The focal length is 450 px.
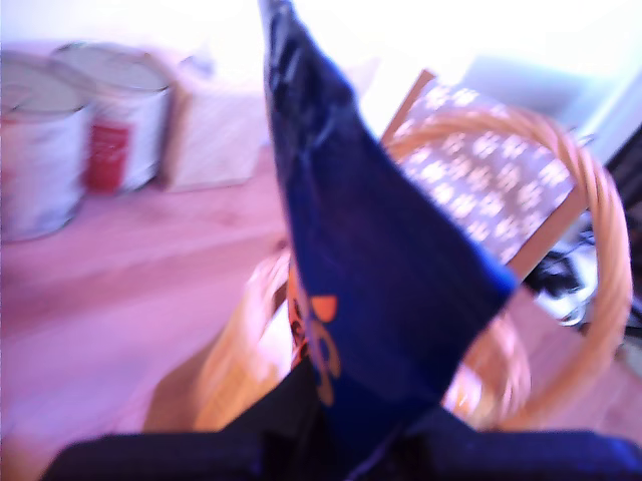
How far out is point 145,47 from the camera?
505mm

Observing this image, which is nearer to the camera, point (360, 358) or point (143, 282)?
point (360, 358)

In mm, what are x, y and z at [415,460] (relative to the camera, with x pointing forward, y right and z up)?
(63, 12, -30)

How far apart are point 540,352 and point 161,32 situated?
0.57 meters

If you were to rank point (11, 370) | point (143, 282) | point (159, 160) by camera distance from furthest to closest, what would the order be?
point (159, 160) → point (143, 282) → point (11, 370)

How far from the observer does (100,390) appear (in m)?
0.32

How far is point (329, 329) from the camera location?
83 millimetres

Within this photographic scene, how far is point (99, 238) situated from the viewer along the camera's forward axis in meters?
0.43

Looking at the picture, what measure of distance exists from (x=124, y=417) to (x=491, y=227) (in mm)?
569

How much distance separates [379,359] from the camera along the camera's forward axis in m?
0.08

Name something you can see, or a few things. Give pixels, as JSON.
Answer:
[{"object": "woven basket", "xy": [609, 263]}]

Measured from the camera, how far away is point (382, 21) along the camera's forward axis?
0.72m

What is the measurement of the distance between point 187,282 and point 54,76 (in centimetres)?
21.1

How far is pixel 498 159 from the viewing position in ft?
2.27

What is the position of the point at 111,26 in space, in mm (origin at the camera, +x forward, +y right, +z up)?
(471, -223, 227)

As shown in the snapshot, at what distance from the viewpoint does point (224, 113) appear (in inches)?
19.83

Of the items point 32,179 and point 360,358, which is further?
point 32,179
